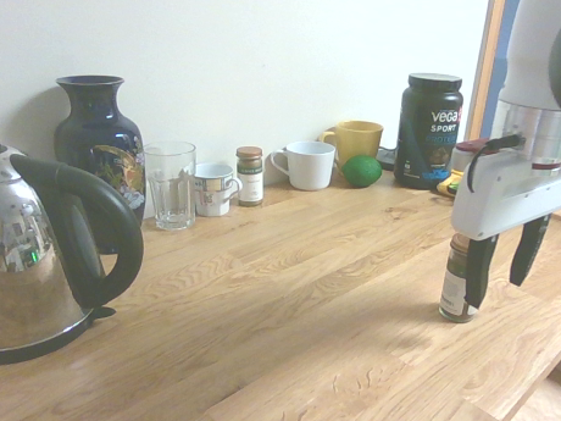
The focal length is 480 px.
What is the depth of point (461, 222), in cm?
46.7
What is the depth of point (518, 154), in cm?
47.1
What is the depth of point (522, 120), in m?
0.455
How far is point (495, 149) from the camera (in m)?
0.450
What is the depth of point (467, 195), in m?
0.457
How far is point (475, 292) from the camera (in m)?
0.535
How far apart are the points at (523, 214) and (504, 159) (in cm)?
8.1
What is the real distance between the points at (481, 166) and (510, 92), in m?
0.085
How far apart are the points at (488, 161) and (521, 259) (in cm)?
18.9
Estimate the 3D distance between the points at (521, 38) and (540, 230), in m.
0.224
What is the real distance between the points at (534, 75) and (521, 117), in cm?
4.0
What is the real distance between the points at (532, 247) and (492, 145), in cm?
18.5
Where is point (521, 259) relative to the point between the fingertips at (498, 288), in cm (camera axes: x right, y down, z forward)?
3.3, -3.4, 1.1
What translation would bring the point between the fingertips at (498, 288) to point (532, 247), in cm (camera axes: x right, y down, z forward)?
3.9, -5.0, -0.3
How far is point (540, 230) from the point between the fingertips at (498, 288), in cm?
8.4
